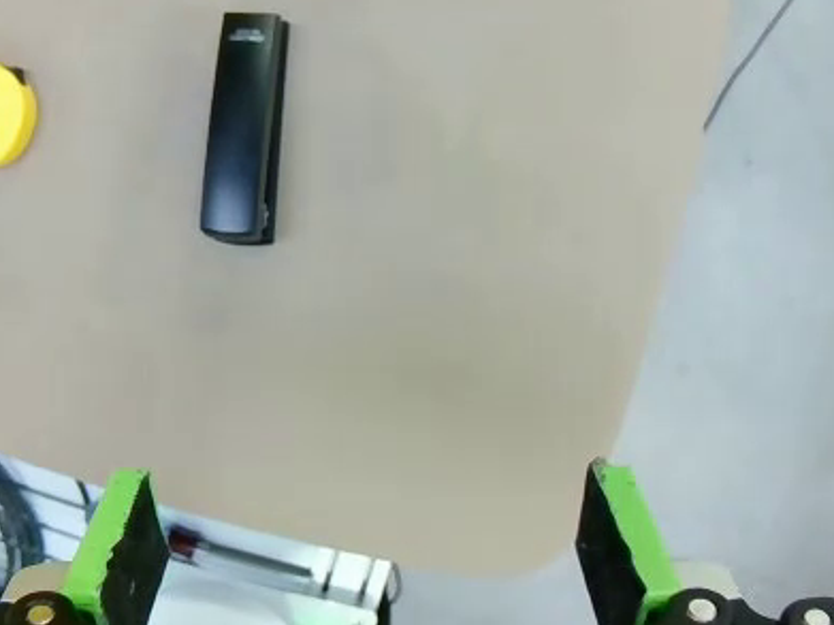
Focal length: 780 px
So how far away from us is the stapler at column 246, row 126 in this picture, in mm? 362 millimetres
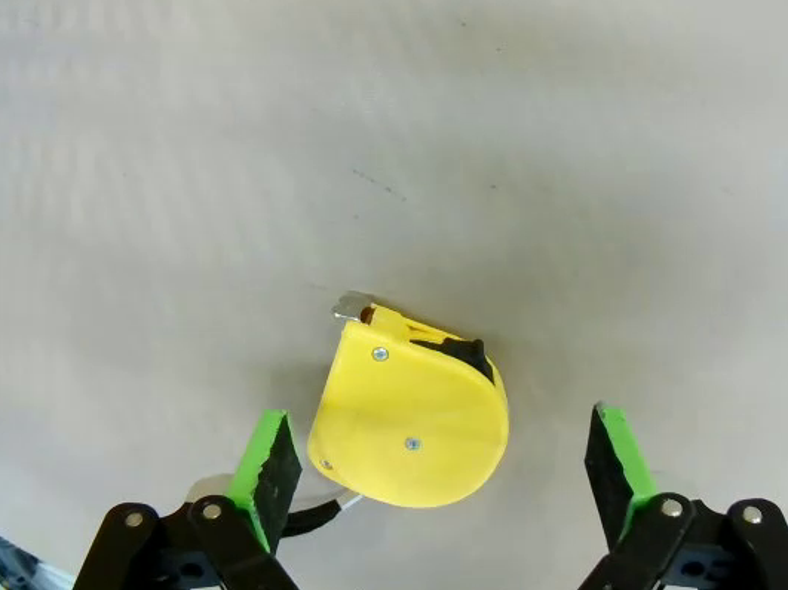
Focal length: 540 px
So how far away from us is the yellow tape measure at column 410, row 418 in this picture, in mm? 149 millimetres
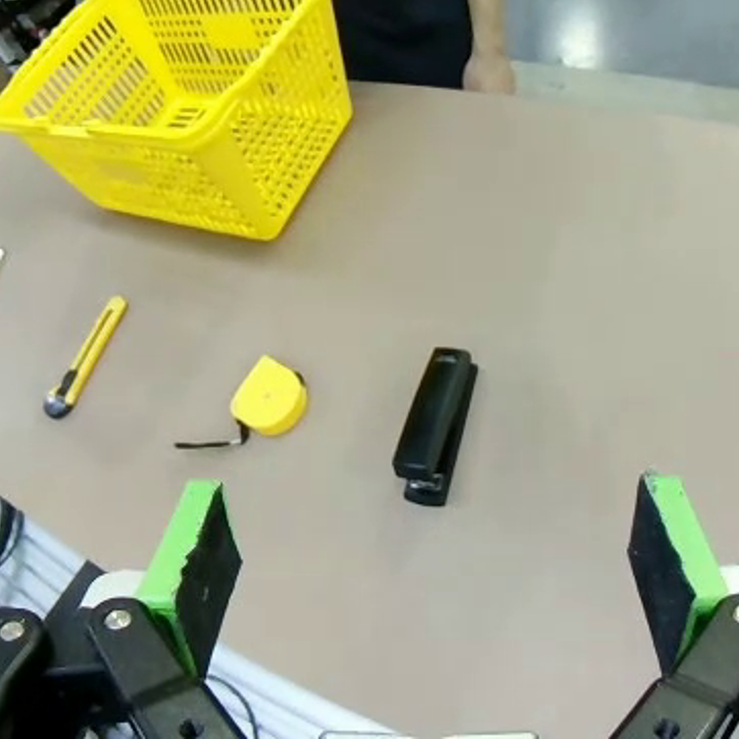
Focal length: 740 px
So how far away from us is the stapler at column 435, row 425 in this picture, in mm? 526 millimetres
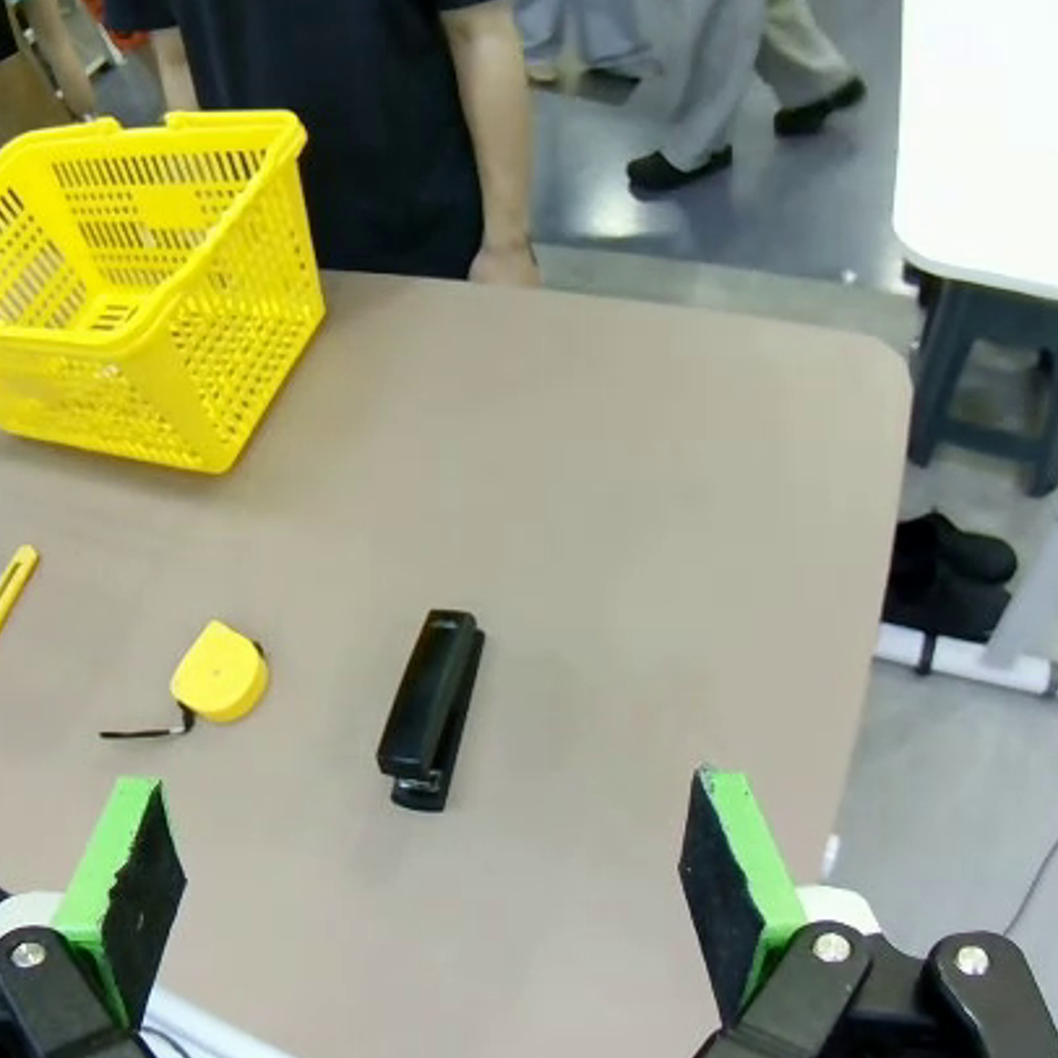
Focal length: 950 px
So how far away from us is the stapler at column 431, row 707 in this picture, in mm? 528 millimetres
